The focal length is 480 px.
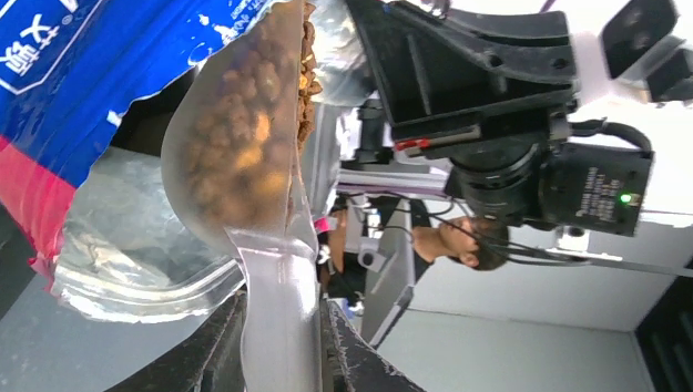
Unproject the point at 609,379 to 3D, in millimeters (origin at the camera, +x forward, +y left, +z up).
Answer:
(3081, -1667, -1172)

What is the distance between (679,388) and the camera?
2843mm

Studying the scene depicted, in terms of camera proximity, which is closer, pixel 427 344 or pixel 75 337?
pixel 75 337

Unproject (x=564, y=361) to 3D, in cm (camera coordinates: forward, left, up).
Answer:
(318.3, -143.4, -109.7)

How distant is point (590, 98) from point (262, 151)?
0.205m

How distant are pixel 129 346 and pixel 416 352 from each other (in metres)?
2.928

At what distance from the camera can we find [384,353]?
3294 millimetres

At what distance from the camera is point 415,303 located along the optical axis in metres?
3.483

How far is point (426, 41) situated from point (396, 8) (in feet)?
0.082

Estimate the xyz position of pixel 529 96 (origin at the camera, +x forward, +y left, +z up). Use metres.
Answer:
(0.262, -0.095, 0.052)

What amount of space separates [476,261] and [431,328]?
72.29 inches

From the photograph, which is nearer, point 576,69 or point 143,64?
point 143,64

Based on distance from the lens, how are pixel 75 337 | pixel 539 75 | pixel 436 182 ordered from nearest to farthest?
pixel 539 75 < pixel 75 337 < pixel 436 182

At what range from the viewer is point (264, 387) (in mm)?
116

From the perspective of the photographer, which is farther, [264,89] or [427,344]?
[427,344]

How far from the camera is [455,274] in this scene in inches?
126.33

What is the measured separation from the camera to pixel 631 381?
120.80 inches

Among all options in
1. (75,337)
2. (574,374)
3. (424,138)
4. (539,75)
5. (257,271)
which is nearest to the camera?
(257,271)

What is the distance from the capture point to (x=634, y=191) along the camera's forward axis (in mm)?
302

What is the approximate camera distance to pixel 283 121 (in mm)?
145

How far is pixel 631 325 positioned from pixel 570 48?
3.558 meters

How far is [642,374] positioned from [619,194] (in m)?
3.471

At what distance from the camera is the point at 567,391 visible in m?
3.034
